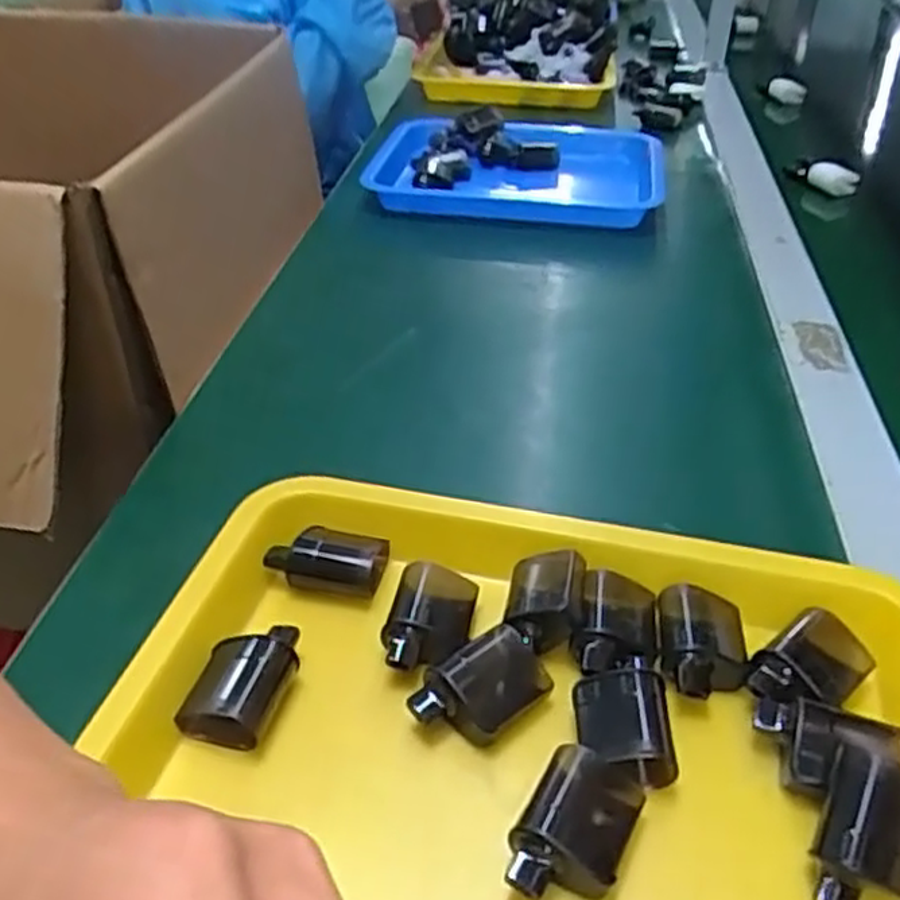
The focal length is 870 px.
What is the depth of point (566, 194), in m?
0.861
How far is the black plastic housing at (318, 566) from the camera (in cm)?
43.0
